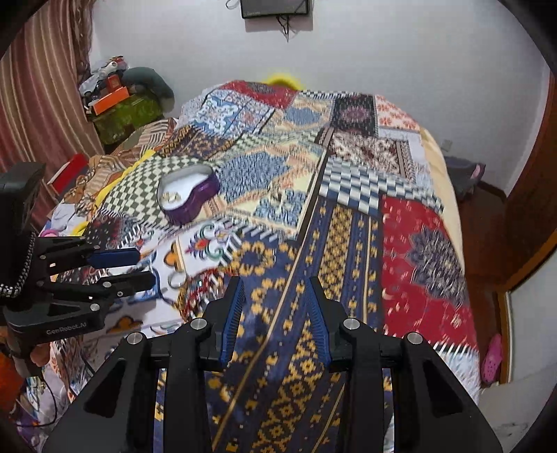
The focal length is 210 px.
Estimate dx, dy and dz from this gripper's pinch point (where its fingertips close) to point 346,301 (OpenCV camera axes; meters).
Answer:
(0.065, 0.026, 0.045)

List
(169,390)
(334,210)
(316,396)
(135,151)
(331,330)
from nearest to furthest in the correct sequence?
1. (169,390)
2. (331,330)
3. (316,396)
4. (334,210)
5. (135,151)

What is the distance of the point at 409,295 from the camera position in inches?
6.73

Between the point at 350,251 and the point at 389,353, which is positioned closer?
the point at 389,353

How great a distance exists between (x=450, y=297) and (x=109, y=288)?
316 millimetres

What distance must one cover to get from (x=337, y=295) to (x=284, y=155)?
25.8 cm

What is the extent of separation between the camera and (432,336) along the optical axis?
0.136 metres

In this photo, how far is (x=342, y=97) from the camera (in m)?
0.617

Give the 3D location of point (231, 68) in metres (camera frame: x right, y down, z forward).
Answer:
(-0.269, -1.098, 1.143)

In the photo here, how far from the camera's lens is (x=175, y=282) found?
190mm

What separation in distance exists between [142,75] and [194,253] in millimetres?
1649

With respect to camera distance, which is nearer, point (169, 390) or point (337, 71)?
point (169, 390)

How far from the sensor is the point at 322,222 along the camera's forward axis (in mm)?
242

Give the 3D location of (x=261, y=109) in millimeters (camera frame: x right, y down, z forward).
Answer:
(-30, -367, 578)

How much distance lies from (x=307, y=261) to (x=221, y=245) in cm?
8.7

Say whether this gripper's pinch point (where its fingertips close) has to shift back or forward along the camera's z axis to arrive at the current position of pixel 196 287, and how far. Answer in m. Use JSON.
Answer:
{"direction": "forward", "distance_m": 0.055}

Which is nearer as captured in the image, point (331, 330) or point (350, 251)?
point (331, 330)

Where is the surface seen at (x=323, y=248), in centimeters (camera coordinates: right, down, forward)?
(5.4, 1.9, 21.9)

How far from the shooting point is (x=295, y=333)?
0.491ft

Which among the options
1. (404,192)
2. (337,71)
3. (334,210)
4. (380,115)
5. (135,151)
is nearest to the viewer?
(334,210)

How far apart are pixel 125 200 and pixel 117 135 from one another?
143.3 centimetres

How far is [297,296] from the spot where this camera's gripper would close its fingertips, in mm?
53

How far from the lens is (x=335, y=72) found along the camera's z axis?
1.016 meters

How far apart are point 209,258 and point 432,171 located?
50.6 centimetres

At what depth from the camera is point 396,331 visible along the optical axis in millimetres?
145

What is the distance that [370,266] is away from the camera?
20.3cm

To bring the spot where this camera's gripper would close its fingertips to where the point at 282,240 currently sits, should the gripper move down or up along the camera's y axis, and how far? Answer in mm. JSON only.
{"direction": "up", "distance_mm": 26}
